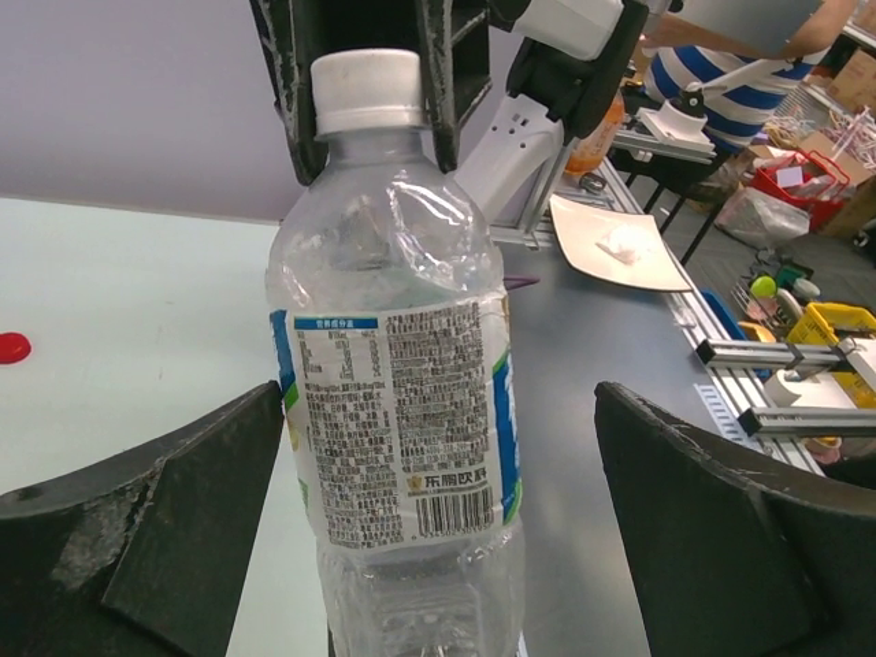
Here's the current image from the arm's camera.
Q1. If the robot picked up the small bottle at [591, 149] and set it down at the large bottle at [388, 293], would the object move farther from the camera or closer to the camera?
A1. closer

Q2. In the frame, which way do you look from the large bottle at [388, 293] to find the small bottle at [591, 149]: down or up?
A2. up

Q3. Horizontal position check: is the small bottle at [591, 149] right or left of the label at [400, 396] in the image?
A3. right

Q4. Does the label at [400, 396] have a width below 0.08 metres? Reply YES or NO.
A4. YES

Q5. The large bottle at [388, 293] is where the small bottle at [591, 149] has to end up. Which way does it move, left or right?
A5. left

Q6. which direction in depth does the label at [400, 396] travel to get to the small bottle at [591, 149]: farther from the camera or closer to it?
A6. farther

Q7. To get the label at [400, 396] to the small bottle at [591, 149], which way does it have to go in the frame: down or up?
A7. up

